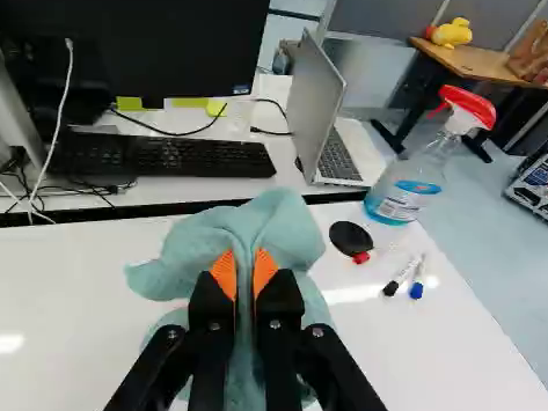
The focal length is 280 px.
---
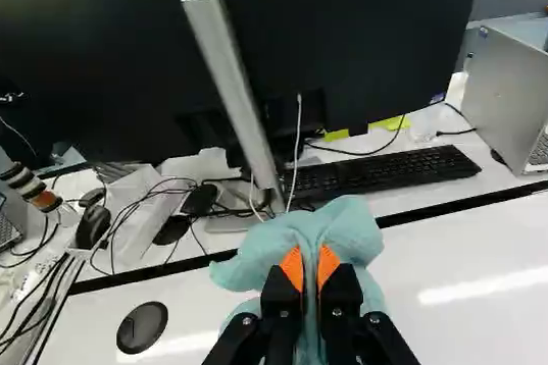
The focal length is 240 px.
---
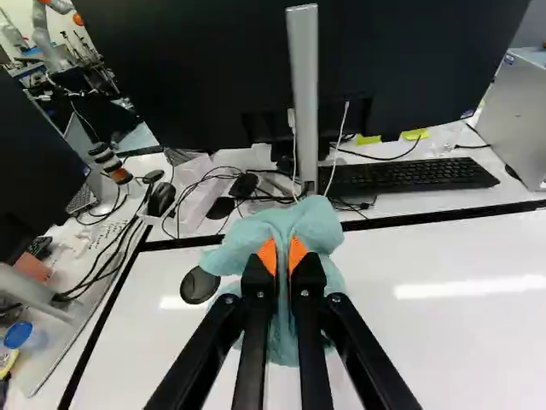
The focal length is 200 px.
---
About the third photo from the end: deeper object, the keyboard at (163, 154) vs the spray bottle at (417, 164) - the keyboard
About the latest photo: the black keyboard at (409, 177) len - 38.9 cm
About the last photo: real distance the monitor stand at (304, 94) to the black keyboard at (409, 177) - 36.8 cm
